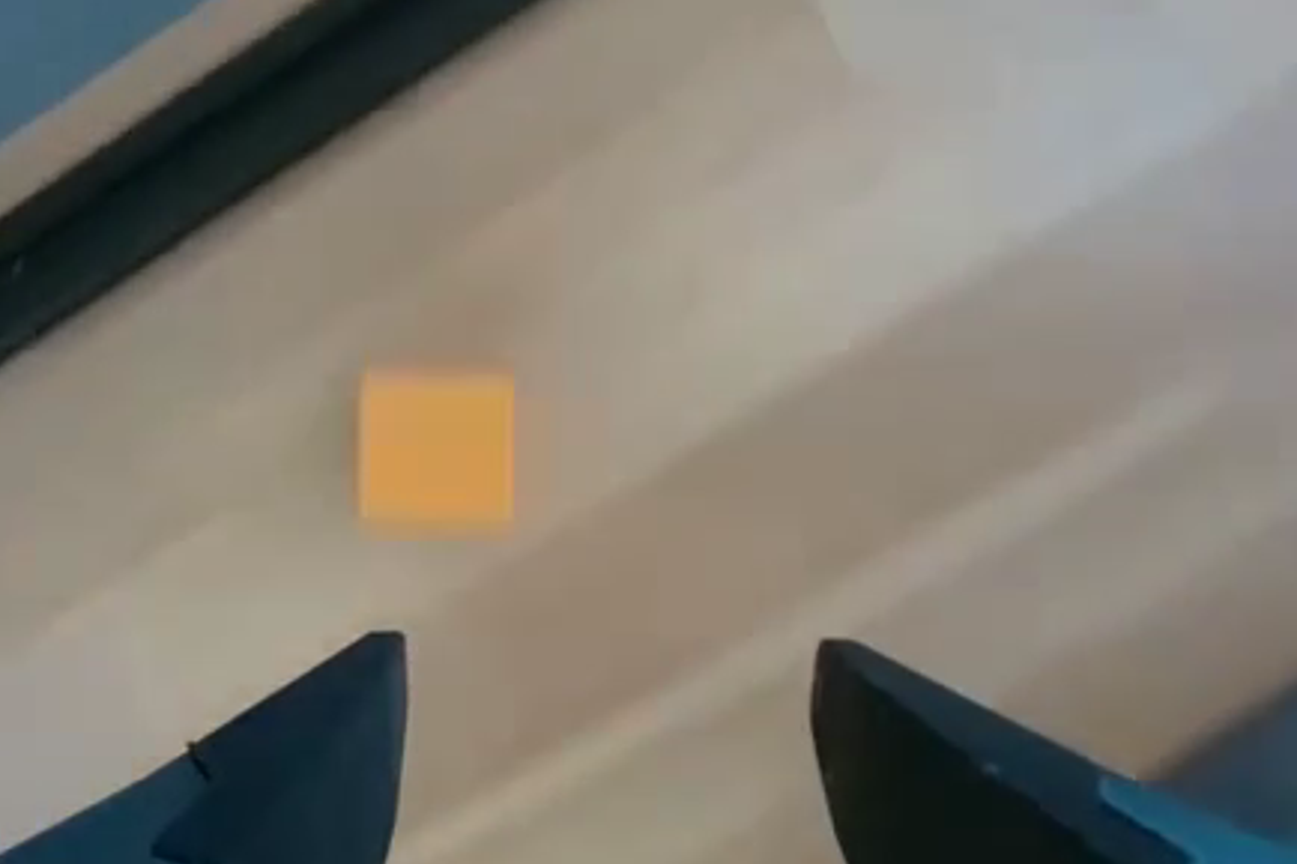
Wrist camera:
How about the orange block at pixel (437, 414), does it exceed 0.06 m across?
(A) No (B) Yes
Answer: A
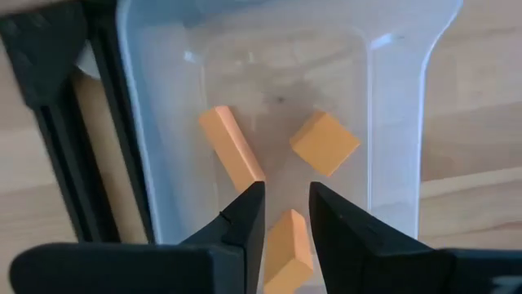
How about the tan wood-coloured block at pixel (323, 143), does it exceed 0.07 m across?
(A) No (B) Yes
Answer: A
